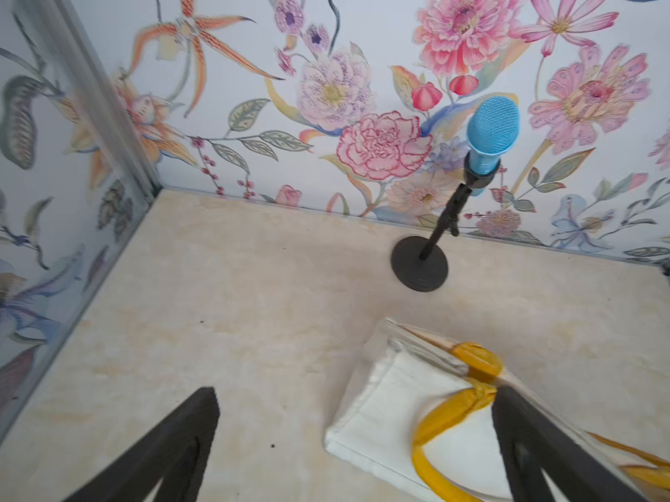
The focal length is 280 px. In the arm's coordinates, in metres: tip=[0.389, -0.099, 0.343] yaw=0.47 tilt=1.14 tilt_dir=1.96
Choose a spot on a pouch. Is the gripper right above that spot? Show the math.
Pouch: at (384, 413)
Where the gripper would land: (313, 461)
Error right in the image ≈ 0.061 m
Error up in the image ≈ 0.030 m
Image right, in the arm's axes = (cos(yaw), sin(yaw)) = (cos(0.47), sin(0.47)) = (0.892, 0.453)
Image up, in the arm's axes = (-sin(yaw), cos(yaw)) = (-0.453, 0.892)
Move = error right × image right + error up × image up = 0.061 × (0.892, 0.453) + 0.030 × (-0.453, 0.892) = (0.041, 0.054) m
Target = tip + move = (0.389, -0.099) + (0.041, 0.054) = (0.430, -0.045) m
Length of the move = √(0.041² + 0.054²) = 0.068 m
Lined up (within 0.02 m)? 0.068 ≥ 0.02, so no
